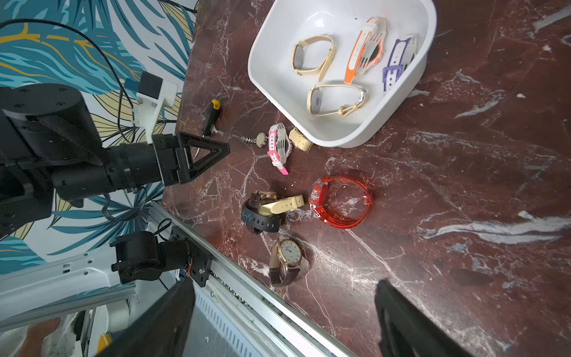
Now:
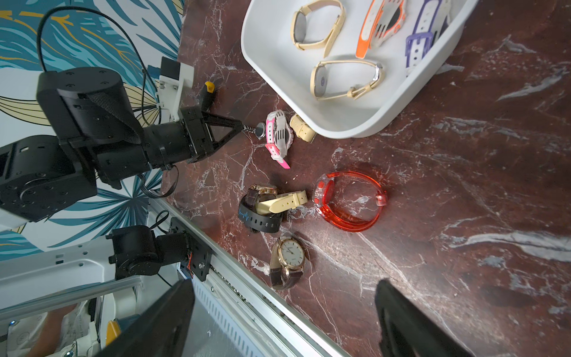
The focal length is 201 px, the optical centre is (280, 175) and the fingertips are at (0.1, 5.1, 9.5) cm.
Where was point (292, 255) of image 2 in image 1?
[290, 253]
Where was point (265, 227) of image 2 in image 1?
[266, 227]
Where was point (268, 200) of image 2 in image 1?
[269, 203]
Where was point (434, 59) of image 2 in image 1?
[403, 84]
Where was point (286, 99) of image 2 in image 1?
[287, 115]
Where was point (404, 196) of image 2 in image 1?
[387, 196]
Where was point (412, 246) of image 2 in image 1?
[394, 239]
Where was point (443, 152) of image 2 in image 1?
[416, 159]
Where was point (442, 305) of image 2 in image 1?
[421, 290]
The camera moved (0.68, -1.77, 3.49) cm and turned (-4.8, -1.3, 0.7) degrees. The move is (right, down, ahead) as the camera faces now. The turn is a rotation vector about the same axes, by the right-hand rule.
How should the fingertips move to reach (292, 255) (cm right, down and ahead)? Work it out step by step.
Same point in image 1: (290, 253)
Lens distortion: small
With the camera's turn undone = (290, 253) rotated by (4.8, 1.3, -0.7) degrees = (295, 234)
Disparity in y = 234 - 255 = -21 px
Pixels from centre = 234 - 175 = 59 px
Depth = (focal length * move down - pixels from centre * move ahead) / disparity = (201 * (-1.77) - 59 * 3.49) / (-21) = (-355.77 - 205.91) / (-21) = -561.68 / (-21) = 26.7 cm
Right of the camera ≈ 1.6 cm
Down from the camera ≈ 10.0 cm
Offset = (right, down, depth) - fingertips = (1.6, 10.0, 26.7) - (0.1, 5.1, 9.5) = (1.5, 4.9, 17.2) cm
Between the fingers? no
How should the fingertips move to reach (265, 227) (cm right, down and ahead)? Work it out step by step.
Same point in image 1: (266, 227)
Lens distortion: small
With the camera's turn undone = (266, 227) rotated by (4.8, 1.3, -0.7) degrees = (271, 209)
Disparity in y = 209 - 227 = -18 px
Pixels from centre = 209 - 175 = 34 px
Depth = (focal length * move down - pixels from centre * move ahead) / disparity = (201 * (-1.77) - 34 * 3.49) / (-18) = (-355.77 - 118.66) / (-18) = -474.43 / (-18) = 26.4 cm
Right of the camera ≈ -2.0 cm
Down from the camera ≈ 6.4 cm
Offset = (right, down, depth) - fingertips = (-2.0, 6.4, 26.4) - (0.1, 5.1, 9.5) = (-2.1, 1.3, 16.9) cm
Between the fingers? no
